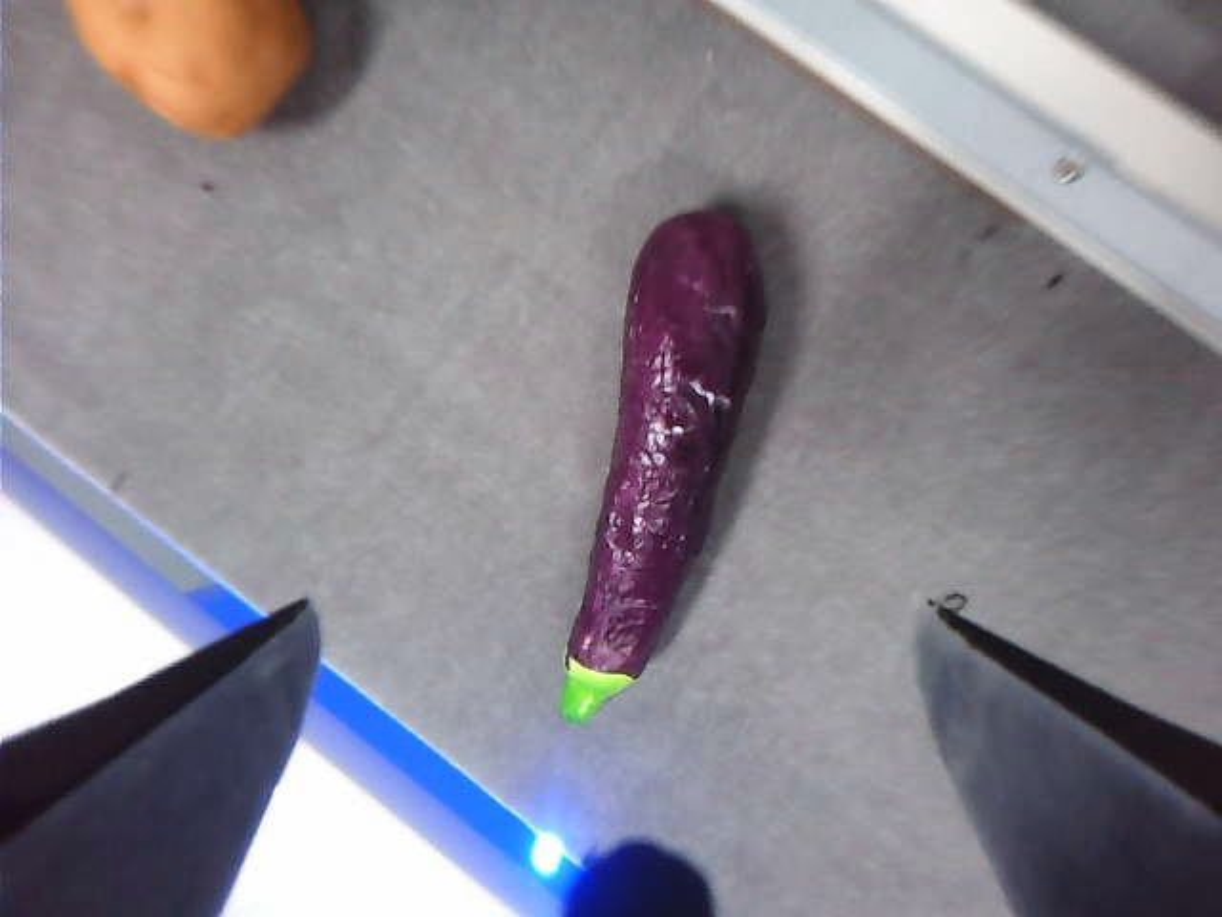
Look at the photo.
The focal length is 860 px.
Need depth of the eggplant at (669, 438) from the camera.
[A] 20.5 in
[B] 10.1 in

B

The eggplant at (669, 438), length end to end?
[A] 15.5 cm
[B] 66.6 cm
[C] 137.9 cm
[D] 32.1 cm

A

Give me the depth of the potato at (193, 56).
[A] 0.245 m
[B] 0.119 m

A

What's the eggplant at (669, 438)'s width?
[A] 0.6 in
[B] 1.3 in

B

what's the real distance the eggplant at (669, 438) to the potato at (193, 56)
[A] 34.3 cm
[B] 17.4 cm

B

